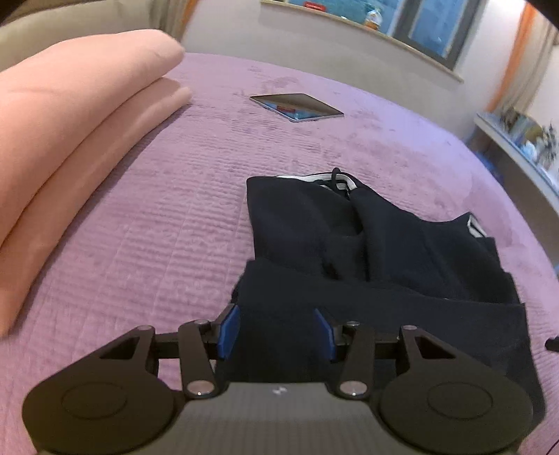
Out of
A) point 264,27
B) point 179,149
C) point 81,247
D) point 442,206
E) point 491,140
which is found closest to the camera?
point 81,247

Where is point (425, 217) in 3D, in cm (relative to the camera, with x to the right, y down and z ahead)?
(28.6, -6.2, 45.1)

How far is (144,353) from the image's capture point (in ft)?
0.241

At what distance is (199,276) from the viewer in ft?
0.862

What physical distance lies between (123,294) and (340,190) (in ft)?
1.033

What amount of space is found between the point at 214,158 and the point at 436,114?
2113mm

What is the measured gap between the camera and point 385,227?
30.8 cm

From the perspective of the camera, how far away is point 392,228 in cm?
31.5

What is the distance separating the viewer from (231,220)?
32.2 cm

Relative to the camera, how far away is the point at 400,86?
1551 millimetres

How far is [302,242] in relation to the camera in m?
0.281

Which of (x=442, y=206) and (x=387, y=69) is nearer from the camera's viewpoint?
(x=442, y=206)

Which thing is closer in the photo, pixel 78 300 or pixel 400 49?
pixel 78 300

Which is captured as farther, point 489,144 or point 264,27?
point 489,144

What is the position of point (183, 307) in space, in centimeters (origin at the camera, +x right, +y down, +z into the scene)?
(-9.2, 5.5, 23.7)

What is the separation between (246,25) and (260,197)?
5.784 feet

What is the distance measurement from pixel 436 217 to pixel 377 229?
0.272 meters

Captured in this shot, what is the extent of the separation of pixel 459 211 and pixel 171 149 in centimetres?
64.3

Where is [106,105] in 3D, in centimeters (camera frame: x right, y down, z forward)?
(-23.0, -19.3, 25.4)

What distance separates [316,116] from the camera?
2.061ft

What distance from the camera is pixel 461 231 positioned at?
0.337 meters

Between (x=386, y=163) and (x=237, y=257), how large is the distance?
45.1 centimetres

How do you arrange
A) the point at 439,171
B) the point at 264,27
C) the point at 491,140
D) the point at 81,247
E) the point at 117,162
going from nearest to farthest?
the point at 81,247, the point at 117,162, the point at 439,171, the point at 264,27, the point at 491,140
